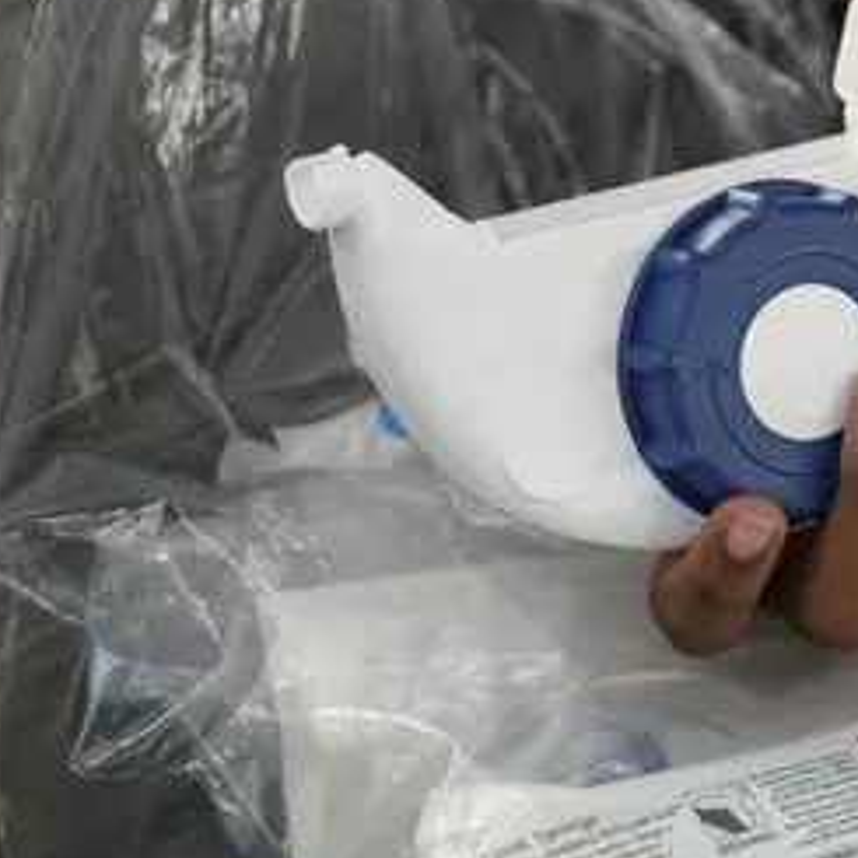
Q1. Work out how far the blue circular knob at pixel (719, 320) is from the camera's viewpoint. Round it.
A1. From the viewpoint of this photo, the blue circular knob at pixel (719, 320) is 67 centimeters away.

